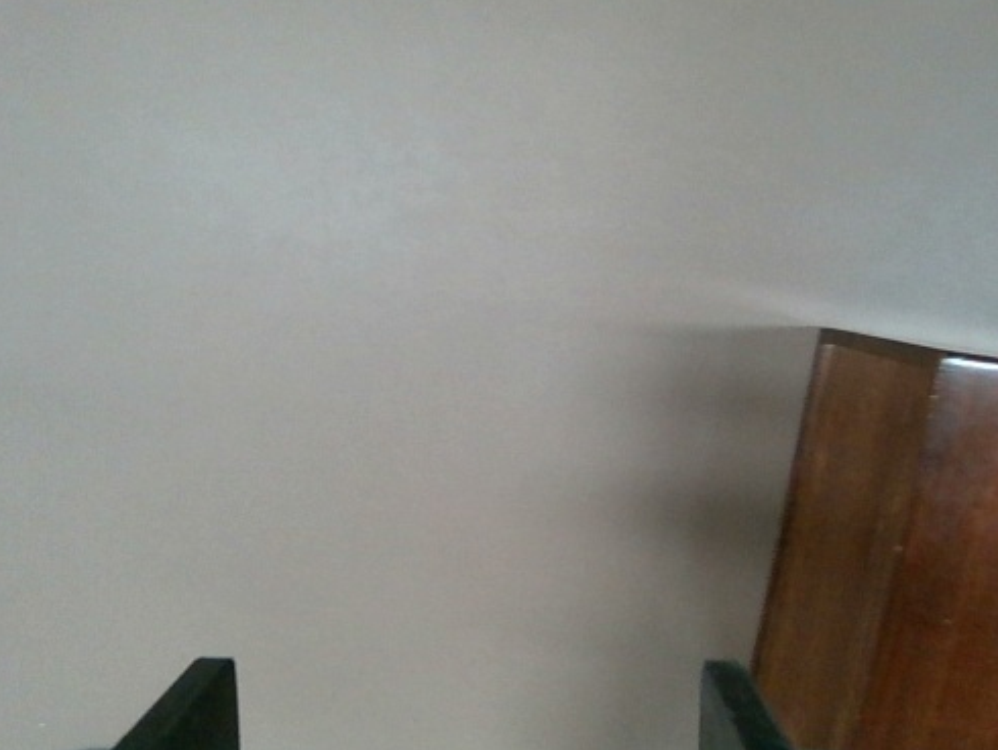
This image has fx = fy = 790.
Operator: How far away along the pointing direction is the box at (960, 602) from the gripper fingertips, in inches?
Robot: 11.0 inches from the fingertips.
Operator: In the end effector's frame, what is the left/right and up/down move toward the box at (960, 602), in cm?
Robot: The gripper should go 26.3 centimeters to the right and 7.6 centimeters down.
